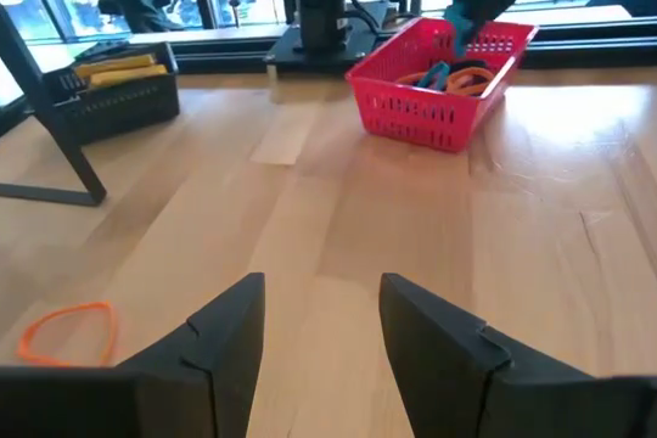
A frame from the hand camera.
Operator: Estimate how much forward motion is left before the fingertips come level with the red basket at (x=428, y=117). (Unit: cm) Format: JSON
Robot: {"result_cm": 22.1}
Operator: How far does the red basket sit to either side of the jaws (cm)? Format: JSON Positive means right.
Robot: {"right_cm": 10.2}
